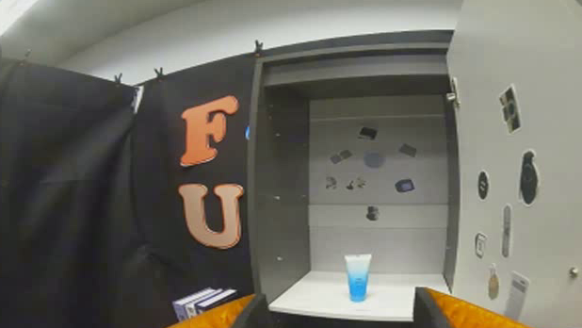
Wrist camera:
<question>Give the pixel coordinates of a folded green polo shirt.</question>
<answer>no folded green polo shirt in view</answer>
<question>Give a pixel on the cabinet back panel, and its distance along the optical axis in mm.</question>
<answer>(376, 166), 832 millimeters</answer>
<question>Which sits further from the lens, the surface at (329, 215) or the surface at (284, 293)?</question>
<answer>surface at (329, 215)</answer>
